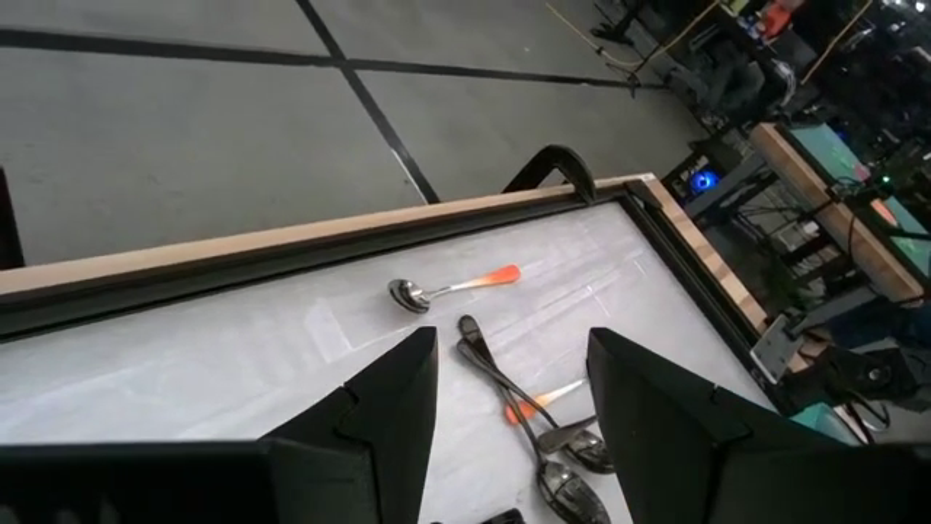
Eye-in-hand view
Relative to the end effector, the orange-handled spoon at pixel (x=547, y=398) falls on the right.
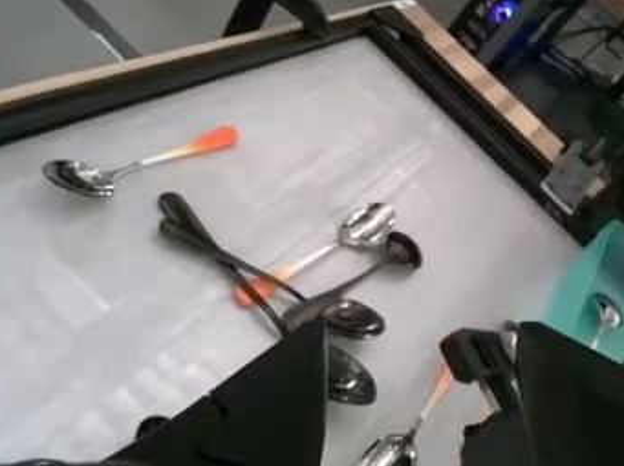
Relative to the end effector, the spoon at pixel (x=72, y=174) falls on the left.
